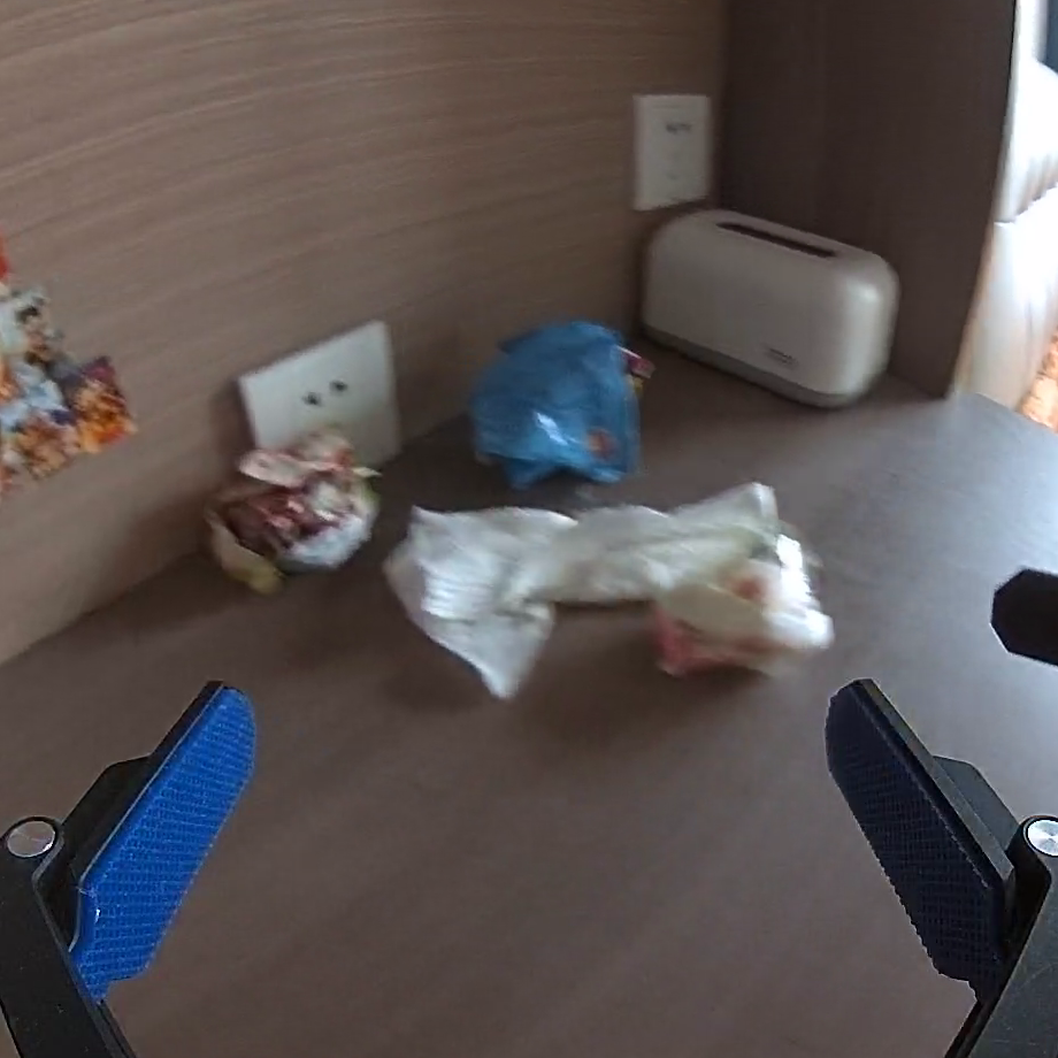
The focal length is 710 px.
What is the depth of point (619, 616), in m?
0.31
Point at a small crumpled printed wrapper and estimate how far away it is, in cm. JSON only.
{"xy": [291, 513], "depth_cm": 30.2}
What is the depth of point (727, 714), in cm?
26.3
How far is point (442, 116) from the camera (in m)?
0.33
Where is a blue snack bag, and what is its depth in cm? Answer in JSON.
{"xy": [561, 404], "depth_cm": 33.9}
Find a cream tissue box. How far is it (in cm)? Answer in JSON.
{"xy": [768, 323], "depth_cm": 43.4}
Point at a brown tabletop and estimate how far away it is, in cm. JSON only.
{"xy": [533, 881], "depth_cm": 21.2}
